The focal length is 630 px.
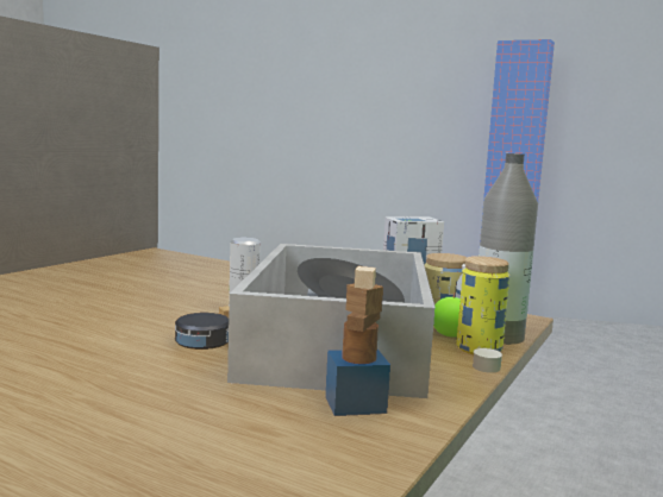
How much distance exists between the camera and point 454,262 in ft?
3.82

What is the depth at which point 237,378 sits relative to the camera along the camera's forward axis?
0.83 metres

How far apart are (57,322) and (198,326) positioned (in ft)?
0.88

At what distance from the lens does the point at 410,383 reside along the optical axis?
808 mm

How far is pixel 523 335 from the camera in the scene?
3.456 ft

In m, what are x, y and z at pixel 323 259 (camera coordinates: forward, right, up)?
(1.012, -0.013, -0.018)

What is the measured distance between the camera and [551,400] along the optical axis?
8.605 ft

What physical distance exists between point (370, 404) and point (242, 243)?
0.45m

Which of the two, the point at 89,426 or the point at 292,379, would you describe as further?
the point at 292,379

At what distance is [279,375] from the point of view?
82.3 cm

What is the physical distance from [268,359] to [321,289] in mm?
155

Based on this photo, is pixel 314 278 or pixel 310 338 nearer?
pixel 310 338

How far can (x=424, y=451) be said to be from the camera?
2.214 ft

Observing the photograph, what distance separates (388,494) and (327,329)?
25.4 centimetres

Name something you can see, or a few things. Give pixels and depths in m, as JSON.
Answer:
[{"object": "jar", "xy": [483, 303], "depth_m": 0.958}, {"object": "block", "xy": [364, 300], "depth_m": 0.736}, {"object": "cylinder", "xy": [360, 345], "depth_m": 0.742}]

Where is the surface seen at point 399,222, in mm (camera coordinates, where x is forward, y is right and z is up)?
(1218, 131, 49)

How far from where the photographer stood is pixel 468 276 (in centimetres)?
96.8

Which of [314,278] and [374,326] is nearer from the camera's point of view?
[374,326]
